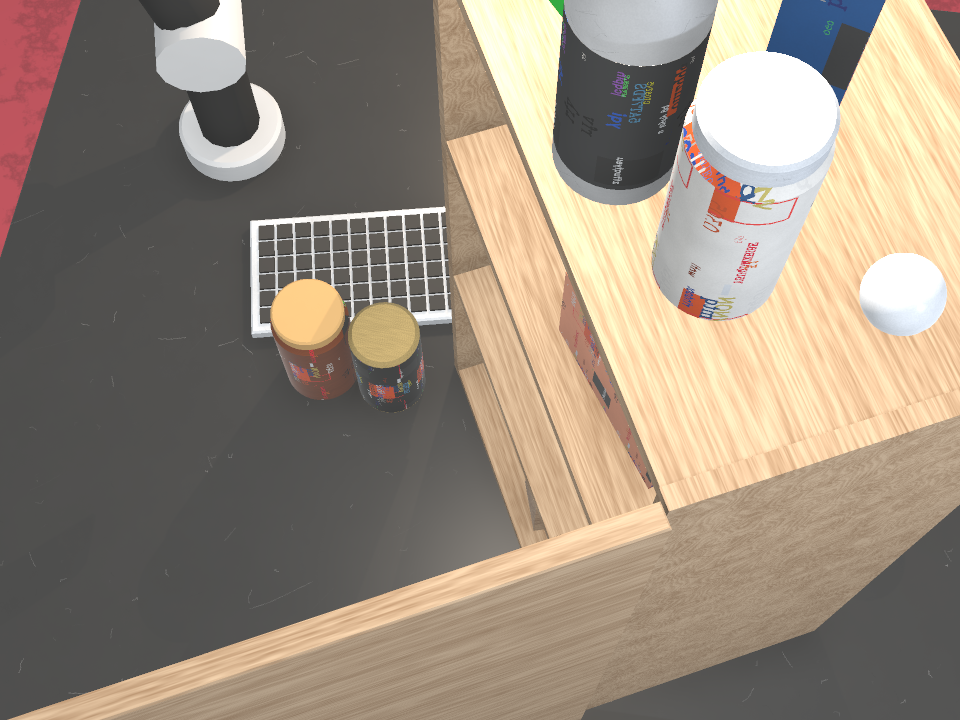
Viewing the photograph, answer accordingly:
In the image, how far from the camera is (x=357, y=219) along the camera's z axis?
135.0cm

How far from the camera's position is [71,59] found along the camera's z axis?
4.762ft

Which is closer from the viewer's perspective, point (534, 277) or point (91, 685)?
point (534, 277)

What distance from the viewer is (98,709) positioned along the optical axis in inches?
21.75

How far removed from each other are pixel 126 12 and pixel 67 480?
21.91 inches

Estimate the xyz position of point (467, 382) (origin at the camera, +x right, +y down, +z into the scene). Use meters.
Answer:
(-0.012, 0.022, 1.283)

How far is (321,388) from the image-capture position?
1255mm

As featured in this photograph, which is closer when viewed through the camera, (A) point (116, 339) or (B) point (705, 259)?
(B) point (705, 259)

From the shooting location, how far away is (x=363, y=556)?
4.025 feet

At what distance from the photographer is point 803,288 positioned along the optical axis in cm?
62.9

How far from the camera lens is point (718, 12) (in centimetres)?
69.3

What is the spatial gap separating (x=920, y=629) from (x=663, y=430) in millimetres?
711

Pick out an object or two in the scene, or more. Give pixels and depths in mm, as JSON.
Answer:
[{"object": "ball", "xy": [903, 294], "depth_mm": 587}]

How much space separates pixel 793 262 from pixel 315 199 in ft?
2.700

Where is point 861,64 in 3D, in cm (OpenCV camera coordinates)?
(20.0, -15.5, 68.0)

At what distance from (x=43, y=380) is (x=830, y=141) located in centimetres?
98.7

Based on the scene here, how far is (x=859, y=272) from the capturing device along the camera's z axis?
2.074 ft

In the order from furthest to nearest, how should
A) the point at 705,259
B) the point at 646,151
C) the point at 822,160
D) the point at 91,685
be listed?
the point at 91,685 > the point at 646,151 > the point at 705,259 > the point at 822,160
